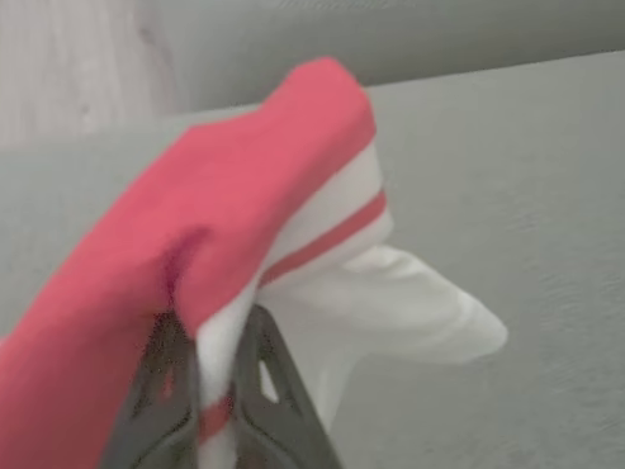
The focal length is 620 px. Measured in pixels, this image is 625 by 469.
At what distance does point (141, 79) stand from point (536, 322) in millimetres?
781

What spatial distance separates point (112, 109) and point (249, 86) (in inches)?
15.02

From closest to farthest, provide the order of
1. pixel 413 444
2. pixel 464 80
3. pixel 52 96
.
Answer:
pixel 413 444 → pixel 464 80 → pixel 52 96

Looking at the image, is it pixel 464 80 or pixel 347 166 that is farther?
pixel 464 80

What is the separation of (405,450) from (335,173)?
0.223 m

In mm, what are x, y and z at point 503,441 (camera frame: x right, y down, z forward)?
(89, 98, 301)

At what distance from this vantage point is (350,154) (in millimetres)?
105

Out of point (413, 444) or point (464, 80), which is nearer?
point (413, 444)

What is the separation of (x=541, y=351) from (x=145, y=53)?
2.765 feet

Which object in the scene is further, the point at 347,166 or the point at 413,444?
the point at 413,444

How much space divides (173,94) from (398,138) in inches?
23.81

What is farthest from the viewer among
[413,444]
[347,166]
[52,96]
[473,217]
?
[52,96]

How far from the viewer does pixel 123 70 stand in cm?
96.1

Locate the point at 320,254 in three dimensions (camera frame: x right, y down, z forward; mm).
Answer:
(1, 3, 110)

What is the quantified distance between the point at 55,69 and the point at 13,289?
0.732 meters

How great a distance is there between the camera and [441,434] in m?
0.299

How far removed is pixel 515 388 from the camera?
1.040 feet

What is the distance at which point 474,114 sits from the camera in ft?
1.458

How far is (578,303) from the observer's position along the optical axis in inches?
13.77

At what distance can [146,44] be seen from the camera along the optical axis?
1.003 m

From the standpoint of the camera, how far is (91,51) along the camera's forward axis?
3.214ft

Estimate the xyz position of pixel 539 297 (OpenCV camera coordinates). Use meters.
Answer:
(0.119, 0.034, 0.350)

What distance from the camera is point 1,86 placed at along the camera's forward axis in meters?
0.908
